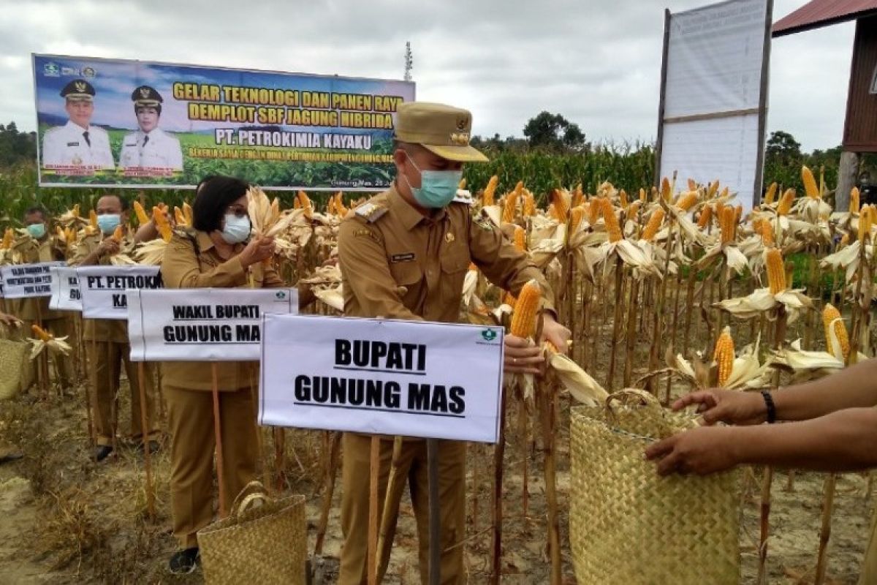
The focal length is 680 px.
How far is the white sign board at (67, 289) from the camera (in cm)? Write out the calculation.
Opposite edges: (65, 266), (65, 311)
Physical size ≈ 34.2 cm
Size in the image = 311 - 266 = 45 px
Distance from the camera = focal length · physical size / size in the image = 680 · 34.2 / 45 = 516.8 cm
